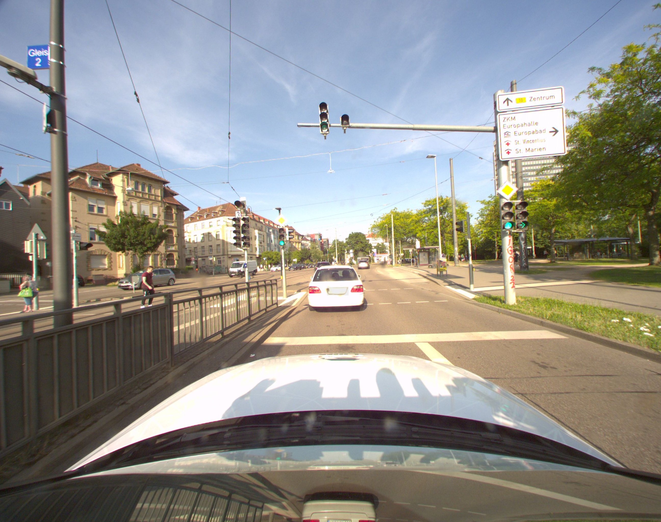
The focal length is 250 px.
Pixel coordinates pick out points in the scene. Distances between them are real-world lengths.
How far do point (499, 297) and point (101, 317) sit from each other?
9983 mm

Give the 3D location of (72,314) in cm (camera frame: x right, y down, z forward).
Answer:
(-221, 45, 208)

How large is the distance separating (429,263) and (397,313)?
2600 centimetres

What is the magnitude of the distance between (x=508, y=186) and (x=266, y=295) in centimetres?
788

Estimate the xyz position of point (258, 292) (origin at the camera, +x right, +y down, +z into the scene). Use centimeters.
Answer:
(-210, 88, 679)

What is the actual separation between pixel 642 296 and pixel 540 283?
427 cm

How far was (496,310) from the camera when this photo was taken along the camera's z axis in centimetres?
711

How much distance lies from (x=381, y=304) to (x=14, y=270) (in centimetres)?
6725

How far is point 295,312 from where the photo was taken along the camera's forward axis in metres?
7.87

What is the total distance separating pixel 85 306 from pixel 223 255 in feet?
216

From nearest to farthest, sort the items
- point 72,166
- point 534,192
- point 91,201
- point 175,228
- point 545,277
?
point 72,166 < point 545,277 < point 534,192 < point 91,201 < point 175,228

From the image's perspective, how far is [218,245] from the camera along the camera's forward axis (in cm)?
6383

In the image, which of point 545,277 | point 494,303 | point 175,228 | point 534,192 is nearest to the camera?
point 494,303

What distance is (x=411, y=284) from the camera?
15.2 m

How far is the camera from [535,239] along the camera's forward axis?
57.6m

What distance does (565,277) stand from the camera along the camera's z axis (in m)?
13.2

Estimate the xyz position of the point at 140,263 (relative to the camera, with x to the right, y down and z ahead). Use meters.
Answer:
(-24.00, 0.52, 30.53)

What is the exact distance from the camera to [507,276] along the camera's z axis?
15341 mm

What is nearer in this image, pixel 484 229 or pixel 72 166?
pixel 72 166

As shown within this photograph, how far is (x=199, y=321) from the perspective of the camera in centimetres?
386

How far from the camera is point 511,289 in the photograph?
10367mm

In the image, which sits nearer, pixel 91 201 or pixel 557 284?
pixel 557 284

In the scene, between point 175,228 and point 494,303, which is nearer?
point 494,303
